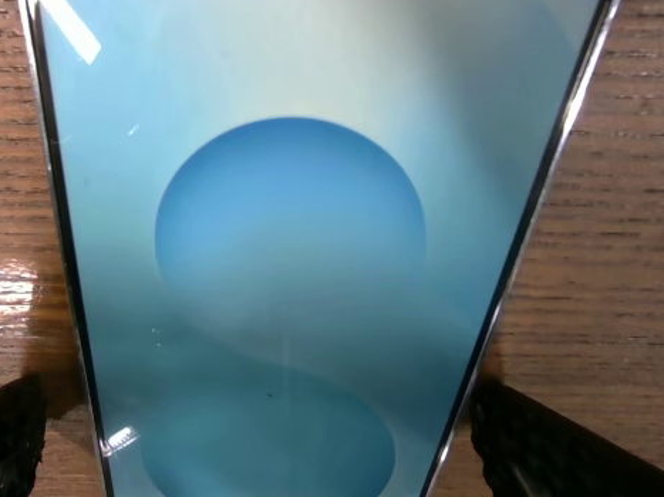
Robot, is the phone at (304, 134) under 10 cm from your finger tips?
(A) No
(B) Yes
(B)

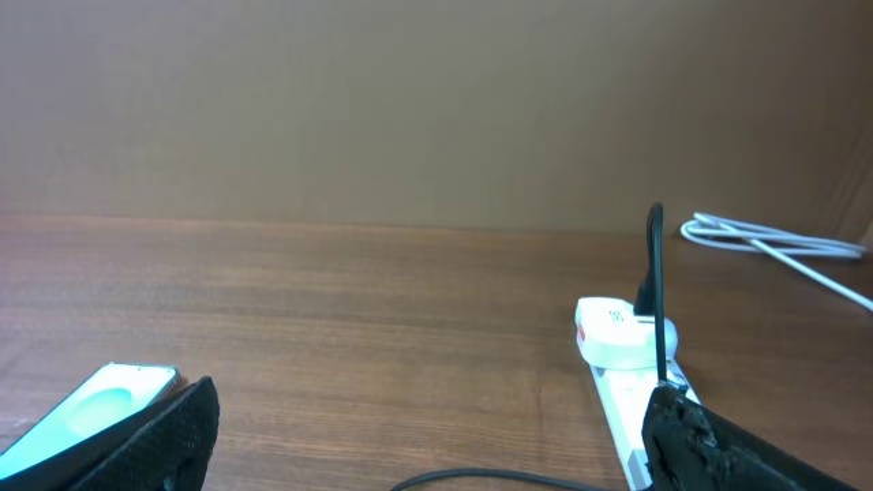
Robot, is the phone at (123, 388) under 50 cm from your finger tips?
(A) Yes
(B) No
(A)

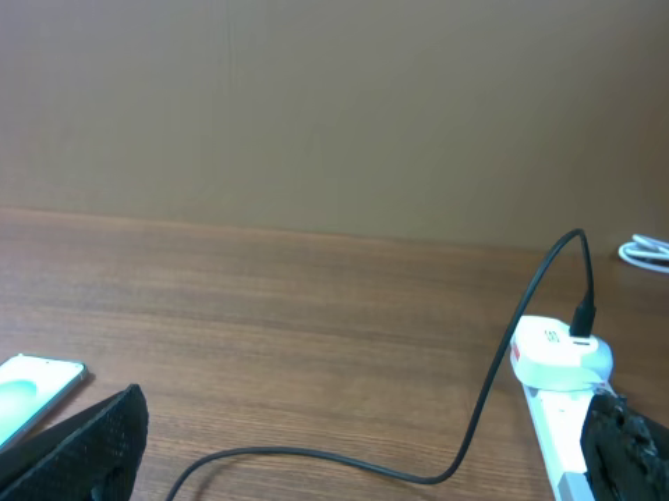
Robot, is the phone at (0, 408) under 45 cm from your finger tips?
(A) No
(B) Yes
(B)

